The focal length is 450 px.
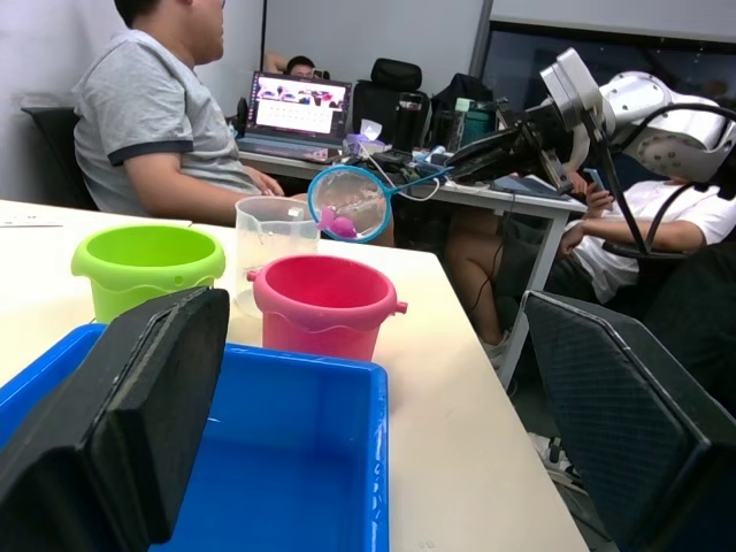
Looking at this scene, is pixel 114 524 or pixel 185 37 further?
pixel 185 37

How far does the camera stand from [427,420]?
374mm

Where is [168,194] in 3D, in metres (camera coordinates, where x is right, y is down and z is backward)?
(-0.398, -0.163, -0.925)

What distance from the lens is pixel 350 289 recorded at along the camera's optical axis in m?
0.443

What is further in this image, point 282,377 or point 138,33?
point 138,33

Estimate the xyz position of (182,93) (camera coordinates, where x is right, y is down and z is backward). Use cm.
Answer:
(-37.7, -37.9, -94.2)

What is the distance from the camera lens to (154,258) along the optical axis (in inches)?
17.75

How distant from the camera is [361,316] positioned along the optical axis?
0.345 meters

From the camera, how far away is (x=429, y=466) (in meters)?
0.324

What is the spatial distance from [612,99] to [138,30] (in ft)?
3.114

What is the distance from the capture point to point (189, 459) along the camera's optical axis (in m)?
0.074

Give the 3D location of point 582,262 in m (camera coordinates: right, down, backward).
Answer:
(0.705, -0.038, -1.438)

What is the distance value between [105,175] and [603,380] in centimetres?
112.5

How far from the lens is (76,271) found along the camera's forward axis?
36.7cm

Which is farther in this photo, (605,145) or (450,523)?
(605,145)

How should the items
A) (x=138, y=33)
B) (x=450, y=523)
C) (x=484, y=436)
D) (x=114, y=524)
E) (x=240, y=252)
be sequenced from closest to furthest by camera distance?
1. (x=114, y=524)
2. (x=450, y=523)
3. (x=484, y=436)
4. (x=240, y=252)
5. (x=138, y=33)

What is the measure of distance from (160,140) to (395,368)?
728mm

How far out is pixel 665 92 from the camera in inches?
15.10

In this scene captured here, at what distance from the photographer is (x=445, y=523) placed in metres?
0.281

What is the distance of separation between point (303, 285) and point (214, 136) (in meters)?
0.725

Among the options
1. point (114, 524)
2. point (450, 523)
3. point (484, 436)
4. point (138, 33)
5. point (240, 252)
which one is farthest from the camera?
point (138, 33)

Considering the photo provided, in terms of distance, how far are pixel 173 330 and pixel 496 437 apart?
34.9 cm

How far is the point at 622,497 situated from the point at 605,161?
36.7cm
